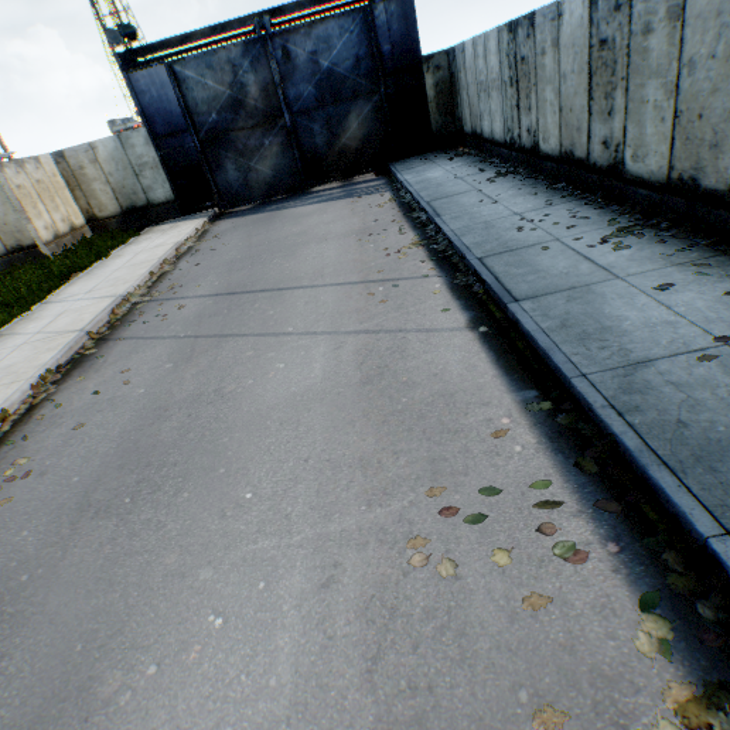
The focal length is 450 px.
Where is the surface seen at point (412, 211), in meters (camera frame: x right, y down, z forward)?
(1.26, -4.12, 12.02)

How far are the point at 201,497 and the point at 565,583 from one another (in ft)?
10.7

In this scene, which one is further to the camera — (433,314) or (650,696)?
(433,314)

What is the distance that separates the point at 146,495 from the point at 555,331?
4.79 metres

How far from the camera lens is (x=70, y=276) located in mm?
14381

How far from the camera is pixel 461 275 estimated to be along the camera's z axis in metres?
7.67

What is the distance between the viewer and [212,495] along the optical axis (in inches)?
176

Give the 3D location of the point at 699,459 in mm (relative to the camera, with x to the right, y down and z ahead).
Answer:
(2436, 681, 3368)

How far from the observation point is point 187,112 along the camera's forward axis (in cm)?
1755

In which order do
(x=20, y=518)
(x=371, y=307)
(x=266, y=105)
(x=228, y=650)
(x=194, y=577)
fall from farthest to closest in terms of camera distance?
(x=266, y=105), (x=371, y=307), (x=20, y=518), (x=194, y=577), (x=228, y=650)

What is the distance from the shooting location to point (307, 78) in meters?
17.2

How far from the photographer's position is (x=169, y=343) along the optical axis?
26.5 ft

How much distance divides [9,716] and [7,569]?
5.11ft

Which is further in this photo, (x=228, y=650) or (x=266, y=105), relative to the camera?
(x=266, y=105)

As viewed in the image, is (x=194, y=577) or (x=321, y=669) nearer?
(x=321, y=669)

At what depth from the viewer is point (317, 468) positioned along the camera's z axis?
4.46 metres

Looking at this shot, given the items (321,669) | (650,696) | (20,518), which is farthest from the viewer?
(20,518)

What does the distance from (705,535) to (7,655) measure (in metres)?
5.03

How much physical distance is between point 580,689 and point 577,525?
1.08 metres

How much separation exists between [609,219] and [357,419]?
5834 millimetres

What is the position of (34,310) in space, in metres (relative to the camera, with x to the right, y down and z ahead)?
(-8.49, -1.41, 11.43)

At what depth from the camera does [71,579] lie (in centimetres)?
398

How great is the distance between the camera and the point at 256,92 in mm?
17319
